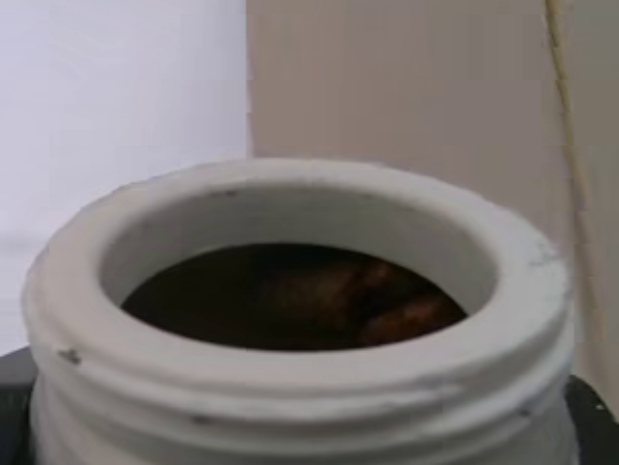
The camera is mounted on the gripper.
Please tell me the depth of the uncapped jar located at column 302, row 433 as seen from the camera.
Answer: About 5.2 cm from the camera.
If I'm looking through this camera, how far away is pixel column 398, row 314?
Answer: Maybe 7.6 cm.
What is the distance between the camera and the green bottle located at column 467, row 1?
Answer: This image doesn't seem to have a green bottle in it.
What's the distance to pixel column 533, row 7 from the camera position?
Answer: It's about 31.5 cm away.
